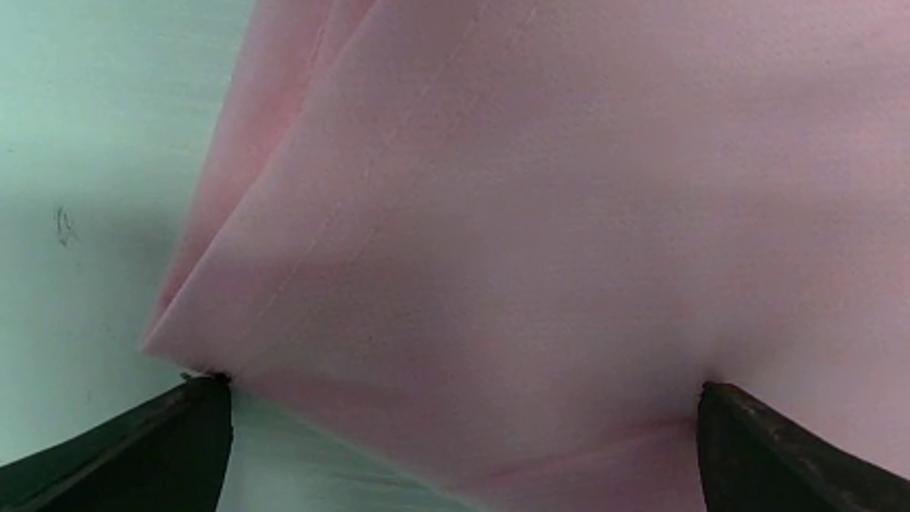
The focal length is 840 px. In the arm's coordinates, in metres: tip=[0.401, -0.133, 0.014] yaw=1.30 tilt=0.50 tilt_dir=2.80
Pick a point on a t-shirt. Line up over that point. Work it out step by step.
T-shirt: at (677, 106)
Where the gripper would land: (458, 398)
Offset right in the picture ~ 0.035 m
Offset up in the picture ~ 0.051 m
Picture right, in the arm's axes = (cos(yaw), sin(yaw)) = (cos(1.30), sin(1.30)) = (0.267, 0.964)
Picture up, in the arm's axes = (-sin(yaw), cos(yaw)) = (-0.964, 0.267)
Move = offset right * picture right + offset up * picture up = 0.035 * (0.267, 0.964) + 0.051 * (-0.964, 0.267) = (-0.040, 0.047) m
Goal = tip + move = (0.401, -0.133) + (-0.040, 0.047) = (0.361, -0.086) m
Length of the move = sqrt((-0.040)**2 + 0.047**2) = 0.062 m
Already lined up (within 0.02 m)? 0.062 >= 0.02, so no
